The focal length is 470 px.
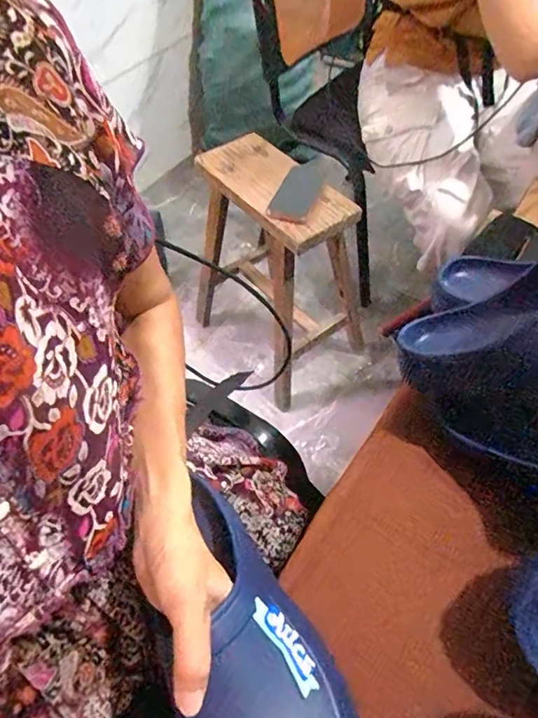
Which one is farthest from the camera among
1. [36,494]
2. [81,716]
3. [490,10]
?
[490,10]

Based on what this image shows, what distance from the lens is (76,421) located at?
0.848 feet

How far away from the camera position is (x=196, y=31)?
1.794 metres

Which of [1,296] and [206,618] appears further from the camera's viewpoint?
[206,618]

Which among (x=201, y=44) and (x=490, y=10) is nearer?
(x=490, y=10)

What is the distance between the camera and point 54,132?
228 mm

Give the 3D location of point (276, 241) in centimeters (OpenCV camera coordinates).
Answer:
(1.5, -23.9, 95.9)

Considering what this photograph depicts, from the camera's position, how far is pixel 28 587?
11.74 inches

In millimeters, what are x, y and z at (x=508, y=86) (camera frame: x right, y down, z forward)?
(525, -595, 1029)

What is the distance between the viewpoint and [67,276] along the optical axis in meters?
0.241

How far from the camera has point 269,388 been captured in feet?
4.199

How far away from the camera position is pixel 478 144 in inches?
44.08

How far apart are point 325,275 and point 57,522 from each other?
1278 millimetres

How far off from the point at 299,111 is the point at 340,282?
1.680 ft

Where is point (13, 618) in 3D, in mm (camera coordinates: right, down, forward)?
(-160, 163, 295)

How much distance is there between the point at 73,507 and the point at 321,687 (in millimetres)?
197

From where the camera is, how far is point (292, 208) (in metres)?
0.925

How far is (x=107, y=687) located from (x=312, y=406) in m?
0.887

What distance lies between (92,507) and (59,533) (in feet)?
0.081

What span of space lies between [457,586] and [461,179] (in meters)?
0.813

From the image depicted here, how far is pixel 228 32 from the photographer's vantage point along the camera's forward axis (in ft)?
5.736

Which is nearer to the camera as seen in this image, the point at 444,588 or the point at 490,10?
the point at 444,588

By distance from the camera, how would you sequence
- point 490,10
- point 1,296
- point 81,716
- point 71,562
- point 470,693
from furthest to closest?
point 490,10 → point 81,716 → point 470,693 → point 71,562 → point 1,296
